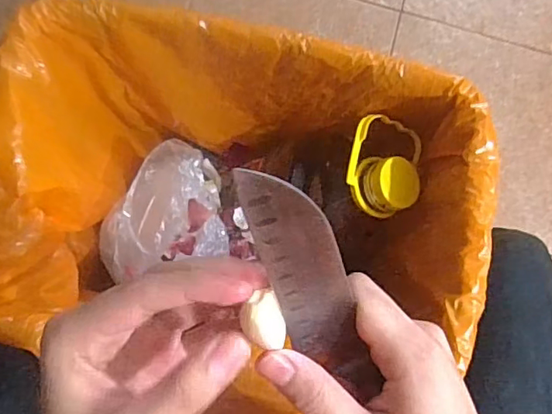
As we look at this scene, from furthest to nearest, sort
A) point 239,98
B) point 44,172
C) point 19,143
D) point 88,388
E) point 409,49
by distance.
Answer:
1. point 409,49
2. point 239,98
3. point 44,172
4. point 19,143
5. point 88,388

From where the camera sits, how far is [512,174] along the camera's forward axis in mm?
1050

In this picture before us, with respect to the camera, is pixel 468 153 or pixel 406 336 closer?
pixel 406 336

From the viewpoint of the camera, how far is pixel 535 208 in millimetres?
1023

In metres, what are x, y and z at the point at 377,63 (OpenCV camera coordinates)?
(0.085, -0.119, 0.456)

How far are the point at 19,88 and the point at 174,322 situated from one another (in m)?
0.273

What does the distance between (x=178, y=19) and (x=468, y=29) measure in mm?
791

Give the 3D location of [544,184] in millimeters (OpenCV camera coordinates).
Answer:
(505, -42, 1020)

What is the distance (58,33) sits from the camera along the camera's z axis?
453 millimetres

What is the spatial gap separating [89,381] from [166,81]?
366mm

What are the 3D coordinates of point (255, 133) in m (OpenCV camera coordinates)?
(-0.024, -0.088, 0.655)

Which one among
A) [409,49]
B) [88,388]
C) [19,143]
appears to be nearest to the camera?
[88,388]

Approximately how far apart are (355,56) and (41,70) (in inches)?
10.08

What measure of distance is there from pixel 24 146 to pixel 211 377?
1.014 ft

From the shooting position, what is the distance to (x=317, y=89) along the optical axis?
51.9 cm

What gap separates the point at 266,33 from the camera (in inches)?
17.72

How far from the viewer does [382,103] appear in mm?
509

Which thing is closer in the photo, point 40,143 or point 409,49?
point 40,143

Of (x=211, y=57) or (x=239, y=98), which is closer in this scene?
(x=211, y=57)

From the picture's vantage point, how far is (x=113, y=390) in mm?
225

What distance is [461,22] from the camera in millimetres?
1068

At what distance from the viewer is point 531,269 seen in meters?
0.501
